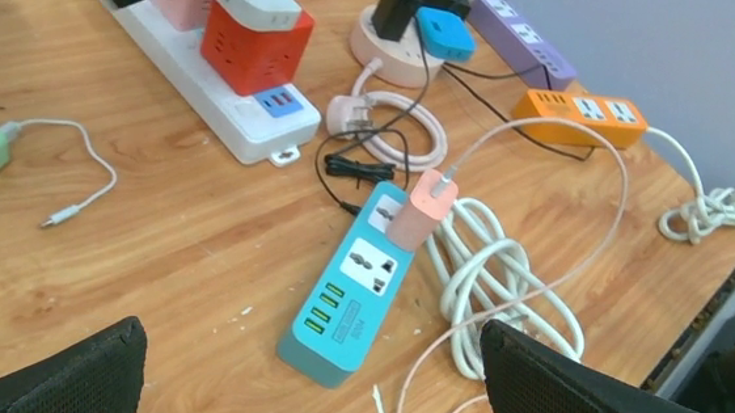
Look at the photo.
From the camera's view, to reach the pink plug at [426, 209], which way must the long white power strip at [261, 137] travel horizontally? right
Does the blue USB socket block at [326, 341] fall outside a 10 cm radius around the gripper's fingertips? (yes/no) yes
In the displayed image, does the long white power strip at [261, 137] lie down or up relative to the pink plug at [426, 209]? up
Does a forward translation of 10 cm carry the gripper's fingertips past the point level with the pink plug at [426, 209]? (yes/no) no
